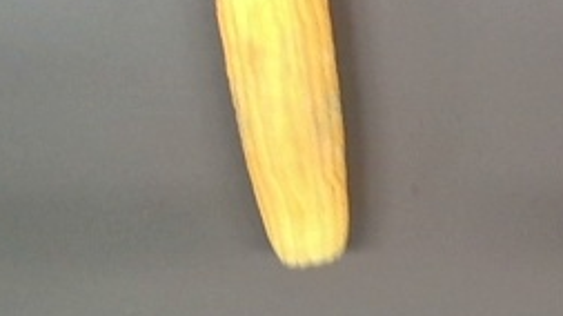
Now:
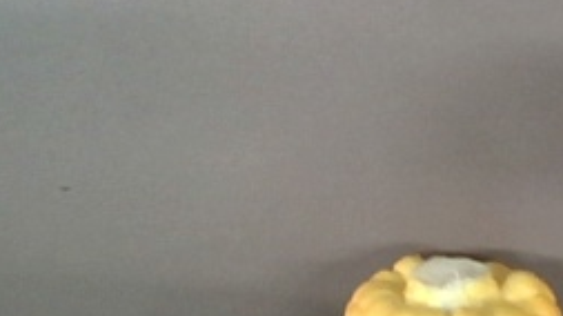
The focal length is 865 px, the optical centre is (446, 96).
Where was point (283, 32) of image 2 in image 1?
out of view
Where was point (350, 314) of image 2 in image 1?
out of view
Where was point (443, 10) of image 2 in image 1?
out of view
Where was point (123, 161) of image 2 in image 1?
out of view
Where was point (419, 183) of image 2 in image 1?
out of view
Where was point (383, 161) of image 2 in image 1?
out of view
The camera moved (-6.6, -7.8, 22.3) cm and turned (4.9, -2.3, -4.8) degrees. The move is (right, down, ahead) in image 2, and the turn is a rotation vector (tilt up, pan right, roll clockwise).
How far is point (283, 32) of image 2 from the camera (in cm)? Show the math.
Same point in image 1: out of view, so can't triangulate
Estimated depth ≈ 20.7 cm
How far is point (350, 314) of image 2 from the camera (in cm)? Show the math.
Same point in image 1: out of view, so can't triangulate
Estimated depth ≈ 18.5 cm
